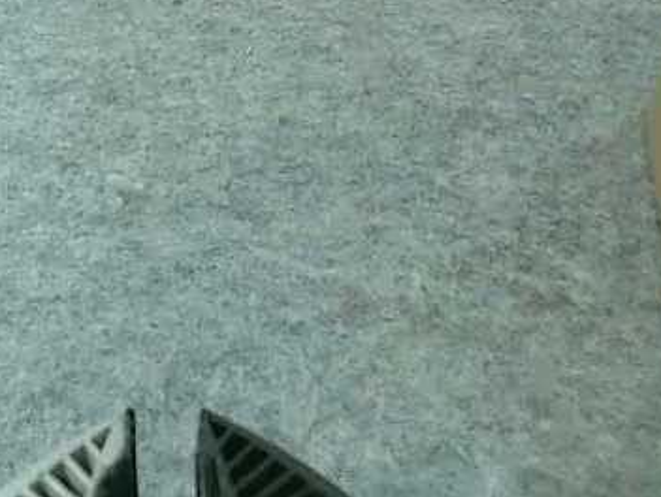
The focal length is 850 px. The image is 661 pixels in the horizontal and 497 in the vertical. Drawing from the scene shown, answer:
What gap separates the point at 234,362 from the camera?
22.7cm

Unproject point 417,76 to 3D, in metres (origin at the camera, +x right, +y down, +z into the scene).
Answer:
(0.029, -0.059, 0.302)

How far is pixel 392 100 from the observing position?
294 millimetres

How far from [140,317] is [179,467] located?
47mm

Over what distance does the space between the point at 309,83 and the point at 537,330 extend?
117mm

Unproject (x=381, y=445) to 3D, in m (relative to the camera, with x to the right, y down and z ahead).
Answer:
(0.013, 0.050, 0.215)

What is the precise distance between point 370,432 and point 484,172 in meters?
0.100

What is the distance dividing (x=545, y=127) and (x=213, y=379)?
142 millimetres

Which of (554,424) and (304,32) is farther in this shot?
(304,32)

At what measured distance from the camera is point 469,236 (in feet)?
0.847

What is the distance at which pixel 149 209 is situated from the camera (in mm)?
258

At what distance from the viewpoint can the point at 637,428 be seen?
0.728 ft

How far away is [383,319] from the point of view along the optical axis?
0.779 ft

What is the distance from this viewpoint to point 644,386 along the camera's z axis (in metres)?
0.230

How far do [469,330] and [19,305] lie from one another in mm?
126

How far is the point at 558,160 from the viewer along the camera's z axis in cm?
28.2

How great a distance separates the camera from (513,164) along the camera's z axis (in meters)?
0.279

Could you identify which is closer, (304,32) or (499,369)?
(499,369)

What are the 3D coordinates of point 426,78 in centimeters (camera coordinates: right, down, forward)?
(3.2, -5.8, 30.2)

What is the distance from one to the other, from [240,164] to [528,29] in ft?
0.408
